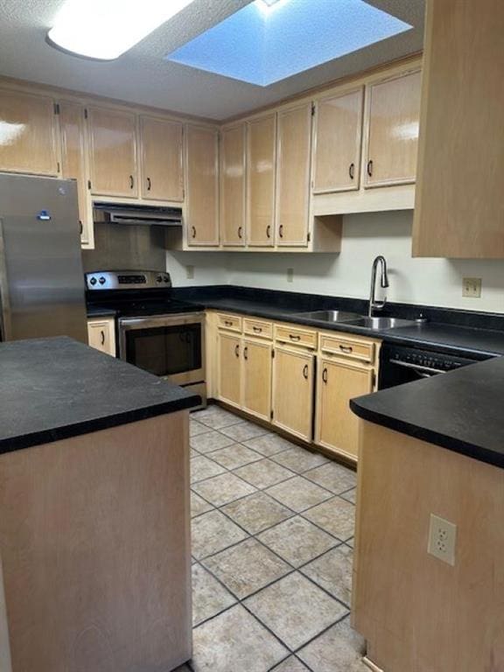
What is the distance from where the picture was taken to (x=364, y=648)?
1.60 meters

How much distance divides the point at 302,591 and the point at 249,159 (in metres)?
3.13

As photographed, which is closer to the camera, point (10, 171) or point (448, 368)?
point (448, 368)

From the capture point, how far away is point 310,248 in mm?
3404

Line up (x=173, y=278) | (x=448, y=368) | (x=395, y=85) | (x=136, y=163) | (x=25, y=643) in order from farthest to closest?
(x=173, y=278) → (x=136, y=163) → (x=395, y=85) → (x=448, y=368) → (x=25, y=643)

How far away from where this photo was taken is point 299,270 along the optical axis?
3.91 meters

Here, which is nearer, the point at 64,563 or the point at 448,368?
the point at 64,563

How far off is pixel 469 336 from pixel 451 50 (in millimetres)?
1685

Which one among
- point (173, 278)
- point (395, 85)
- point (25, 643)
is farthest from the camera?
point (173, 278)

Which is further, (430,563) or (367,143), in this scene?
(367,143)

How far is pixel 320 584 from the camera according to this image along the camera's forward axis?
1.93m

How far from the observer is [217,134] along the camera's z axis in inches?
160

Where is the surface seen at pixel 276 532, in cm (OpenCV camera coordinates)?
(12, 95, 228)

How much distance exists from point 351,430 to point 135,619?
1.78 meters

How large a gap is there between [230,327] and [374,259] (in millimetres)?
1251

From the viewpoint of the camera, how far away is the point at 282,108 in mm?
3463

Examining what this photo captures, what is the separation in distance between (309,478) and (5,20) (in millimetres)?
2860

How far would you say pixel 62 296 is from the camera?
3.07m

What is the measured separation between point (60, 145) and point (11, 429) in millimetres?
2763

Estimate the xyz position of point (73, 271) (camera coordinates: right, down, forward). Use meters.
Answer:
(-1.18, -0.42, 3.09)

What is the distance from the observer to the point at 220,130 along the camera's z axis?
4055 millimetres

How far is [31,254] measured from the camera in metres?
2.93

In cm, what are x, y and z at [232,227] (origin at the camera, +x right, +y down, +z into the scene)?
(-17, -95, 408)
